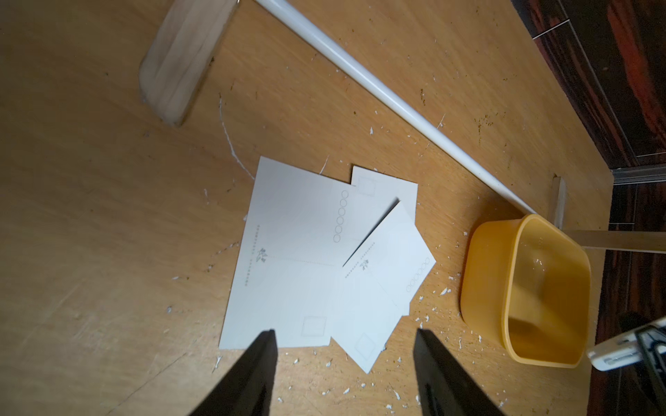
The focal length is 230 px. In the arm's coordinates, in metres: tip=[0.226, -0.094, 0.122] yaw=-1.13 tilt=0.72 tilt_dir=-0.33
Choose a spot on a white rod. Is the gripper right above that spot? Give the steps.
White rod: pixel (283, 15)
Where the gripper would land: (269, 279)
Gap right in the picture ≈ 0.007 m
Gap up in the picture ≈ 0.203 m
Picture right, in the arm's axes = (cos(yaw), sin(yaw)) = (cos(-1.13), sin(-1.13)) = (0.427, -0.904)
Picture up, in the arm's axes = (-sin(yaw), cos(yaw)) = (0.904, 0.427)
Move = gap right × picture right + gap up × picture up = 0.007 × (0.427, -0.904) + 0.203 × (0.904, 0.427) = (0.187, 0.080) m
Goal = tip + move = (0.226, -0.094) + (0.187, 0.080) = (0.413, -0.014) m
Distance to move = √(0.187² + 0.080²) = 0.203 m
Lined up (within 0.02 m)? 0.203 ≥ 0.02, so no
